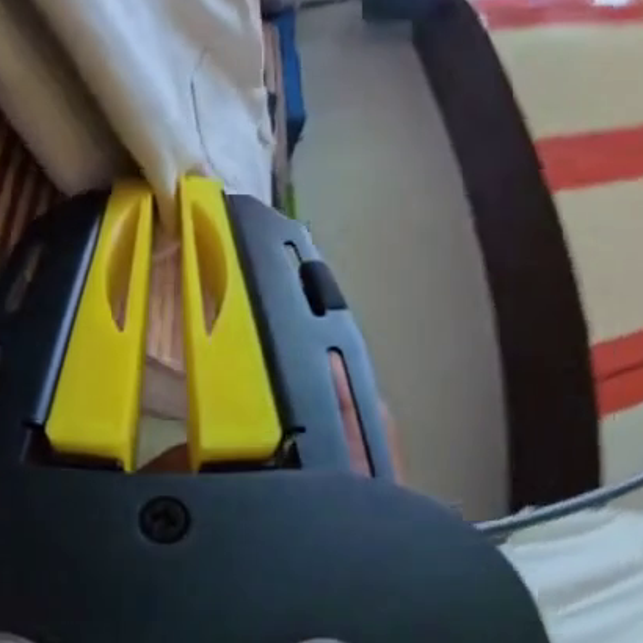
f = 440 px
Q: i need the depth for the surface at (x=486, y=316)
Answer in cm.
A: Close to 160.8 centimeters.
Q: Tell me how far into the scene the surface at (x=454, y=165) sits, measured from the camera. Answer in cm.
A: 176.3 centimeters, roughly.
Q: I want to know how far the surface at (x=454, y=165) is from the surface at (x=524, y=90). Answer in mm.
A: Somewhere around 618 millimeters.
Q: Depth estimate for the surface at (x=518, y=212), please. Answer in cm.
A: About 129.3 centimeters.
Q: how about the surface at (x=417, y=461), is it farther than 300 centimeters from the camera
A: nope
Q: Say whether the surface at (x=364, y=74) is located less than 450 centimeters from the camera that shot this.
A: yep
